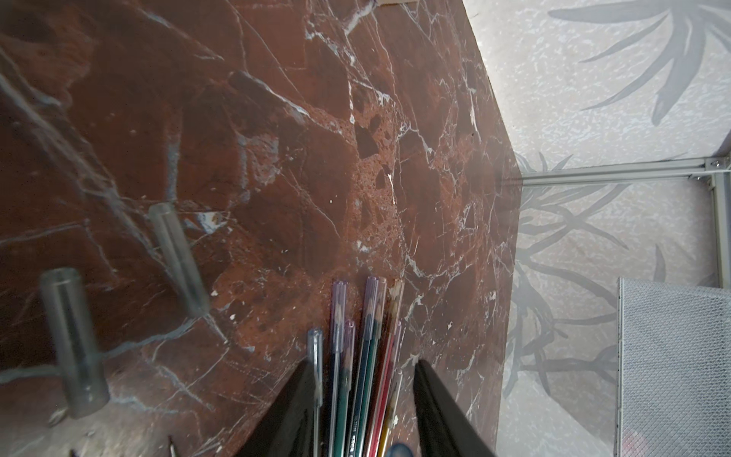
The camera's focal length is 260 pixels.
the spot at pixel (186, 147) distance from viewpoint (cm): 11.3
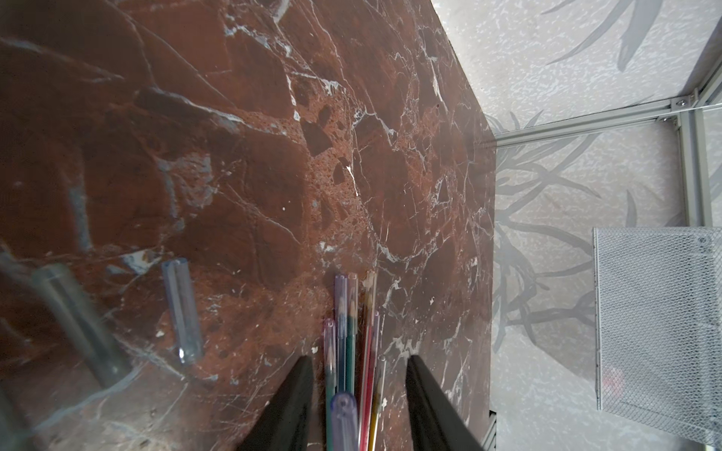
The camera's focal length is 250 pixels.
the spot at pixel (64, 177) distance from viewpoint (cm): 9.4
